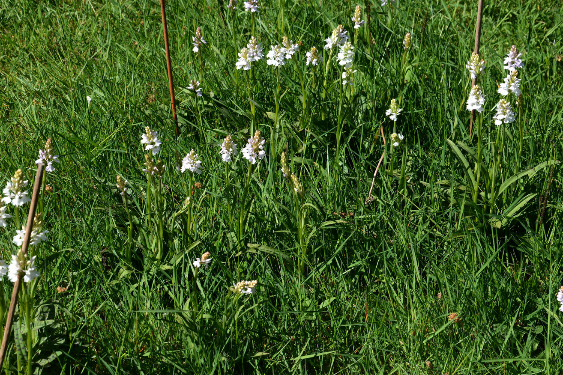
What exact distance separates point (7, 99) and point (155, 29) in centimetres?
100

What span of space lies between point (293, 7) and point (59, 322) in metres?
2.40

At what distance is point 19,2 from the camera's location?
3981 millimetres

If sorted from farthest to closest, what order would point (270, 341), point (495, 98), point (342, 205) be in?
point (495, 98)
point (342, 205)
point (270, 341)

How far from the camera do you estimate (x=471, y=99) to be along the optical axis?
2.41 meters

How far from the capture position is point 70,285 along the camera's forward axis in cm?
227

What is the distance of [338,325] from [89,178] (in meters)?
1.34

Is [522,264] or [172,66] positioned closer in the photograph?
[522,264]

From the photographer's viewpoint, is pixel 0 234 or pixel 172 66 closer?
pixel 0 234

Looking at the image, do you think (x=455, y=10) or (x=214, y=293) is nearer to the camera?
(x=214, y=293)

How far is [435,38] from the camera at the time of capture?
3606mm

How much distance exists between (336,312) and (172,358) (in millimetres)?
632

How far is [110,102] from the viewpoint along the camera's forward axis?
3145mm

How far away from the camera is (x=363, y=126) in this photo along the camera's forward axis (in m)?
3.00

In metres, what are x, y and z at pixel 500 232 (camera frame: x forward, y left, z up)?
(2.59, -0.93, -0.19)

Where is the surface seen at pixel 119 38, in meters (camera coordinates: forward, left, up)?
(3.76, 1.00, 0.93)

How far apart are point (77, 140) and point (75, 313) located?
105 centimetres

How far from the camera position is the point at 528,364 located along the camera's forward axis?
208 cm

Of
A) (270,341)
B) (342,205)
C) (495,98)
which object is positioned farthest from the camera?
(495,98)

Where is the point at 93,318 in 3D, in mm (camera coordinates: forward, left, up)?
(2121, 663, -460)

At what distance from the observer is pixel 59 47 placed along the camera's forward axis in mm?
3722

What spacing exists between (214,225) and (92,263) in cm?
52

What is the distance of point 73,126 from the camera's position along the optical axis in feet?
10.1
